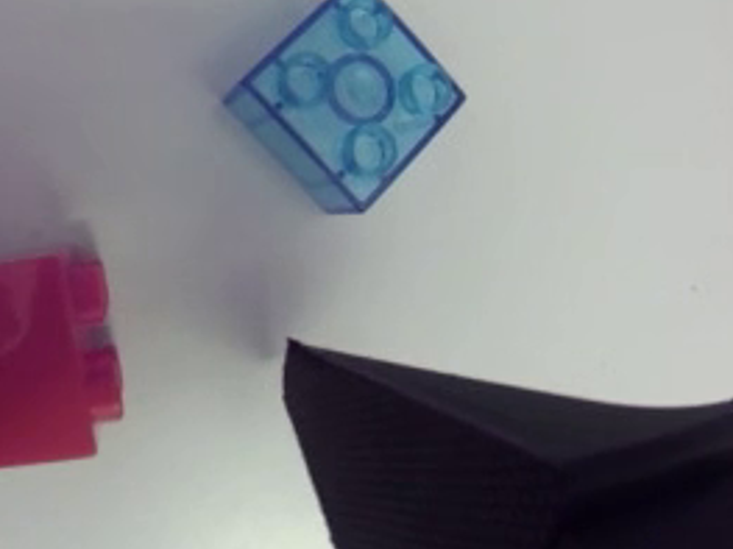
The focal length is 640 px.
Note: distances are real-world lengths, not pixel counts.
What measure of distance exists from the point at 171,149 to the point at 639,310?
12.9 cm

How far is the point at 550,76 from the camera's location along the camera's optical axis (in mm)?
147

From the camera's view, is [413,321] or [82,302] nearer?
[82,302]

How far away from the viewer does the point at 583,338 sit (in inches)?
6.19

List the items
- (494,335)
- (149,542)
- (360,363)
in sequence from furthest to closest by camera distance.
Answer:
1. (494,335)
2. (149,542)
3. (360,363)

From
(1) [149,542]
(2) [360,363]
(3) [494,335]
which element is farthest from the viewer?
(3) [494,335]

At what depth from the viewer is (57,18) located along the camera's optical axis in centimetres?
10.3

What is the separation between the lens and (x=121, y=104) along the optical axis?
0.110m

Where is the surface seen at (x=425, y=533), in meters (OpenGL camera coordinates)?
(0.009, -0.032, -0.075)

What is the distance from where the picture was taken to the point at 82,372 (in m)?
0.089

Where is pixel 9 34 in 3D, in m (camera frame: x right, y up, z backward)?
(-0.066, 0.046, -0.100)

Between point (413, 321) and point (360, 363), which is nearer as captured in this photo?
point (360, 363)

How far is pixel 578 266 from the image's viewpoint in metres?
0.154

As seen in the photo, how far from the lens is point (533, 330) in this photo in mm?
150

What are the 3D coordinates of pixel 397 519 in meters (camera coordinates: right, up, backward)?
(0.006, -0.032, -0.080)

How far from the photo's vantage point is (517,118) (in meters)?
0.143

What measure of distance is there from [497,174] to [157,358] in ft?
0.275

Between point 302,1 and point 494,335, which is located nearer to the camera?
point 302,1

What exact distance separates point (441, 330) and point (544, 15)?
7.9cm

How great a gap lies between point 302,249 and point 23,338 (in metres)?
0.059

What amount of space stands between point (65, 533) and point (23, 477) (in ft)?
0.051

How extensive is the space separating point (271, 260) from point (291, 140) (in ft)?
0.091

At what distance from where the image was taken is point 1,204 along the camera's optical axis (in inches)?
4.07
